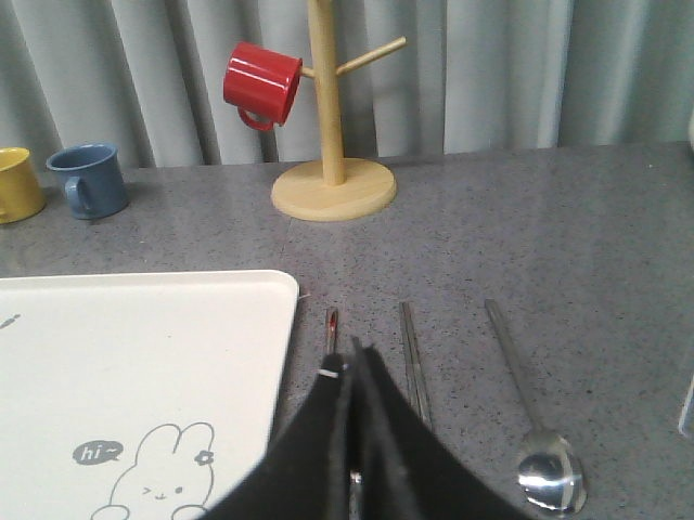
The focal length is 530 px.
From the fingertips, how far forward (along the gripper axis) is the oval-bowled metal spoon at (550, 473) (millimetres)? Leave out the unit.
144
how much do we shift the wrist sideways to center the fingers on the tray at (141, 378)
Answer in millimetres.
154 left
Which side would I find the oval-bowled metal spoon at (550, 473) on relative to my fingers, left or right?
right
Based on the wrist camera, what up or down move of the end effector aligns it with the oval-bowled metal spoon at (550, 473) (millimetres)?
157 down
